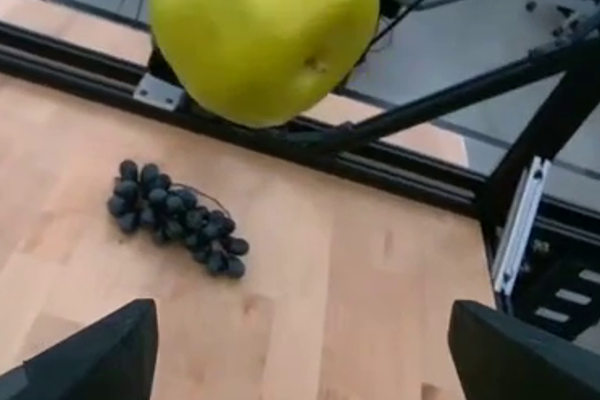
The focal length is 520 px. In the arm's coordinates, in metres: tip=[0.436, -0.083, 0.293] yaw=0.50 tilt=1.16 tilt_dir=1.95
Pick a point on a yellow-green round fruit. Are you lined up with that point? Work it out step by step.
Yellow-green round fruit: at (262, 7)
Going straight down, the gripper lands: below the picture
Offset right in the picture ≈ -0.016 m
Offset up in the picture ≈ 0.088 m
Picture right, in the arm's axes = (cos(yaw), sin(yaw)) = (cos(0.50), sin(0.50)) = (0.878, 0.479)
Picture up, in the arm's axes = (-sin(yaw), cos(yaw)) = (-0.479, 0.878)
Move = offset right × picture right + offset up × picture up = -0.016 × (0.878, 0.479) + 0.088 × (-0.479, 0.878) = (-0.056, 0.070) m
Target = tip + move = (0.436, -0.083) + (-0.056, 0.070) = (0.380, -0.013) m
Length of the move = √((-0.056)² + 0.070²) = 0.090 m
Lined up (within 0.02 m)? 0.090 ≥ 0.02, so no
